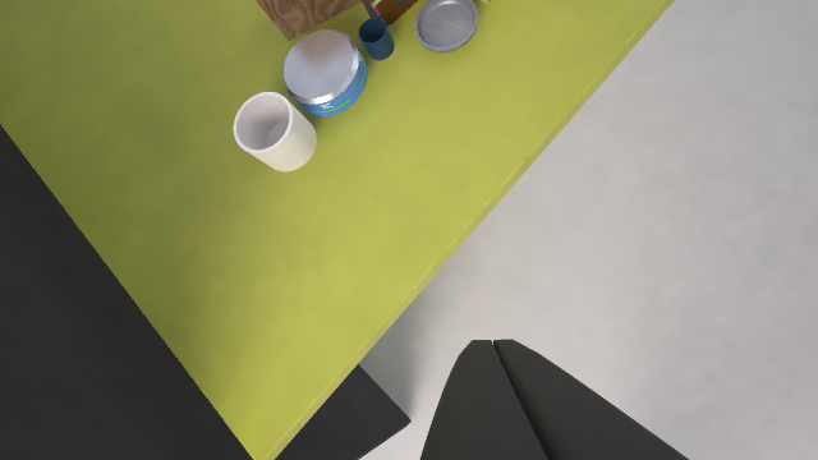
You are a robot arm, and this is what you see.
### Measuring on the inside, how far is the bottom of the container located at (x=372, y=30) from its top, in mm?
27 mm

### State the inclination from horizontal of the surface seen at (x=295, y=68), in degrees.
0 degrees

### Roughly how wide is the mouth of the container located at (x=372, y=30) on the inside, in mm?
28 mm

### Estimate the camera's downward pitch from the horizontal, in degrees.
70 degrees

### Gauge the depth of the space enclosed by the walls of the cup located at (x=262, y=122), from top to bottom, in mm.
50 mm

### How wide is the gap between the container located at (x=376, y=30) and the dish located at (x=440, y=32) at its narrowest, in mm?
24 mm

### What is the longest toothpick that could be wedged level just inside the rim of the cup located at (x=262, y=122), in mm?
58 mm

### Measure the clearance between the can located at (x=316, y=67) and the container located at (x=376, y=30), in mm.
6 mm

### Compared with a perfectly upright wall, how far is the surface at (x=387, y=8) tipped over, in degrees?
0 degrees

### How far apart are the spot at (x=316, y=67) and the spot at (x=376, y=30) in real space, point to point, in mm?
77 mm

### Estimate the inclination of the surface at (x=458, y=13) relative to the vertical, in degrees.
90 degrees

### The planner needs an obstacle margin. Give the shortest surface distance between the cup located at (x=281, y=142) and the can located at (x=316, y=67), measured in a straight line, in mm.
7 mm

